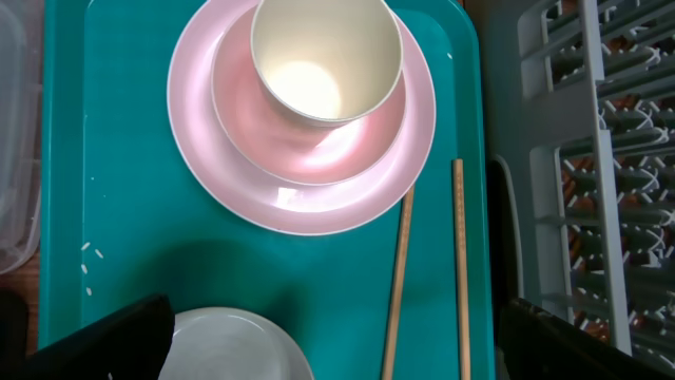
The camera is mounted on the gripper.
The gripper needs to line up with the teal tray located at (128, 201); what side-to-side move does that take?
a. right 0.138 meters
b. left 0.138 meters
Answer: b.
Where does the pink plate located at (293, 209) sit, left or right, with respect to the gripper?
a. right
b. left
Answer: b.
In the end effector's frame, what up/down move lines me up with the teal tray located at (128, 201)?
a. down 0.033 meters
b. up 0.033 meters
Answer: a.
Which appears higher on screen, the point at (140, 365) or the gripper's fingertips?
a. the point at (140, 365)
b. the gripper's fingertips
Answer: b.
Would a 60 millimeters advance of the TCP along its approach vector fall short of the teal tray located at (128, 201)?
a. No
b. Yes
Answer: b.
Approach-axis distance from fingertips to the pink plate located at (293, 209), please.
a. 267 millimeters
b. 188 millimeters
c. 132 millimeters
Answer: c.
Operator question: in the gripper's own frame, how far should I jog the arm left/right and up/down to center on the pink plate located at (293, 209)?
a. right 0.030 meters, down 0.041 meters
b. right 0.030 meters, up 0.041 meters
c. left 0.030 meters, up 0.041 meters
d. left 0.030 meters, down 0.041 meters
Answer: d.
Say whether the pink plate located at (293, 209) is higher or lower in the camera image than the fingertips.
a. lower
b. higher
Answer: b.
